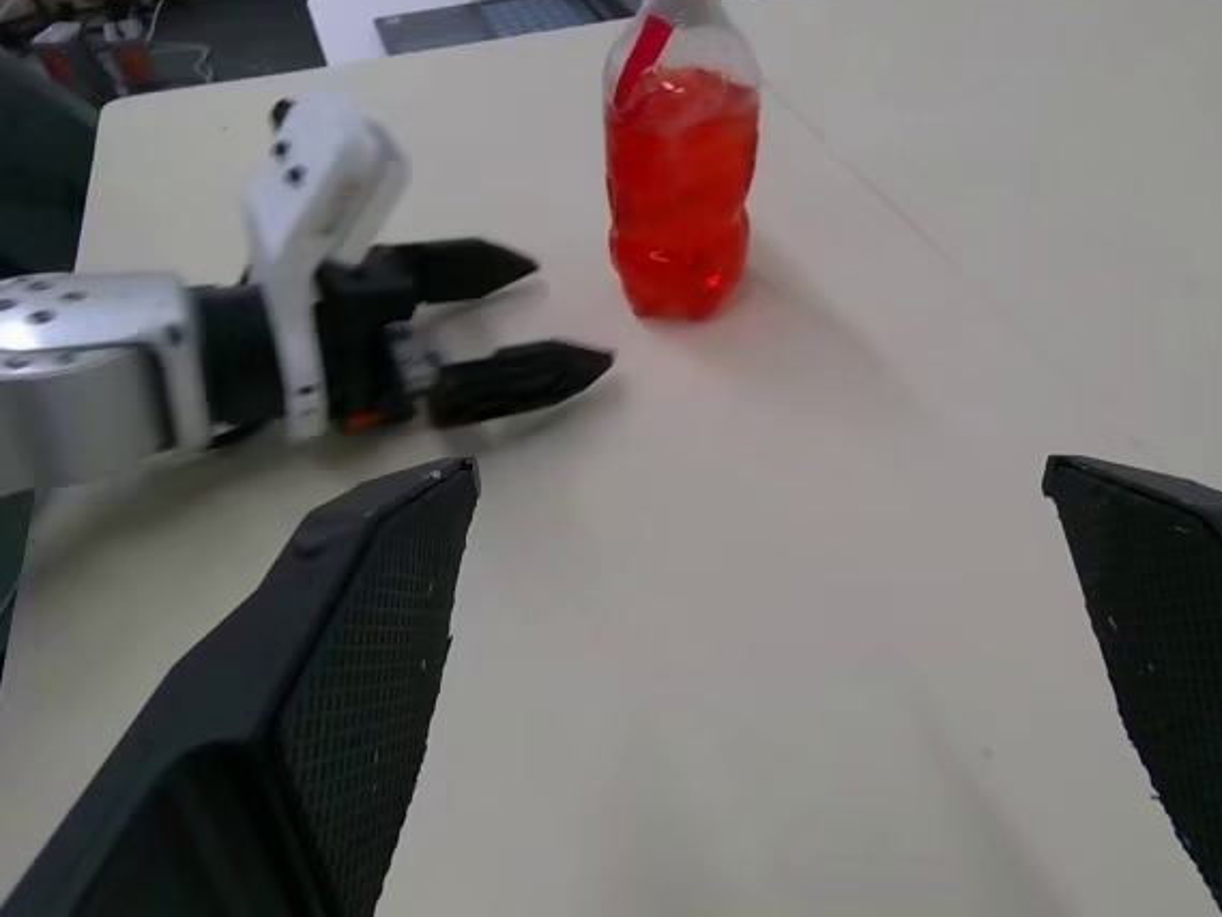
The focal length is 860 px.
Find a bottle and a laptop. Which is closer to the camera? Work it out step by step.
Bottle: pixel (684, 78), depth ~ 31.1 cm
Laptop: pixel (503, 13), depth ~ 94.3 cm
Depths: 31.1 < 94.3
Closer: bottle
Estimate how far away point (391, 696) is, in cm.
7.7
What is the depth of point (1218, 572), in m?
0.07
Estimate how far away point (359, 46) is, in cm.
89.0
